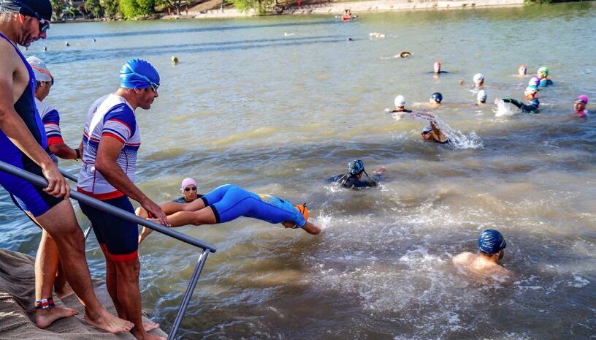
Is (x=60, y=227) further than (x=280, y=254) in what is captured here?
No

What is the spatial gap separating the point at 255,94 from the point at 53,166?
16.9 m

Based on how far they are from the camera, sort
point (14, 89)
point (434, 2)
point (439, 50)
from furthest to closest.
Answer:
point (434, 2), point (439, 50), point (14, 89)

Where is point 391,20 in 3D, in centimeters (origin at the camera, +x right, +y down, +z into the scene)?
(1004, -1614, 5259)

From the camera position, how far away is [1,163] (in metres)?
2.90

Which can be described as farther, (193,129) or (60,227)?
(193,129)

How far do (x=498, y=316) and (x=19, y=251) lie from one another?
6819 mm

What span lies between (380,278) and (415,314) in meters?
0.85

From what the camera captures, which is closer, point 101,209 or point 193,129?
point 101,209

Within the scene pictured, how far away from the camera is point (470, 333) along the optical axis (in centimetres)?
534

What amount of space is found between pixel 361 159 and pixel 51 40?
57255 mm

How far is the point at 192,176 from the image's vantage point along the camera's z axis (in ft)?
35.6

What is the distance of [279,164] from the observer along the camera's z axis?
11.4m

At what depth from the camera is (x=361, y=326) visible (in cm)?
549

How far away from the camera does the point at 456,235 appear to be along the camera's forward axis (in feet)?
24.9

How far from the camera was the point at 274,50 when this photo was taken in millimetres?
35062

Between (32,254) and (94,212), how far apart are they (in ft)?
14.0

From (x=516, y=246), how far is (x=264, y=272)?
3.71 metres

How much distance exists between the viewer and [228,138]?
13.7 meters

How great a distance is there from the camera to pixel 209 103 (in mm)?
18562

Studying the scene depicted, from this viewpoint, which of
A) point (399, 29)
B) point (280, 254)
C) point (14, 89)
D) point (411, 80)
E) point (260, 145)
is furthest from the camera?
point (399, 29)

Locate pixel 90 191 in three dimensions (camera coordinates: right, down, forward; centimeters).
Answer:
(-163, 17, 384)

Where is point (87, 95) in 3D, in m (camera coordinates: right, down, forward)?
(-9.37, -3.31, 21.69)
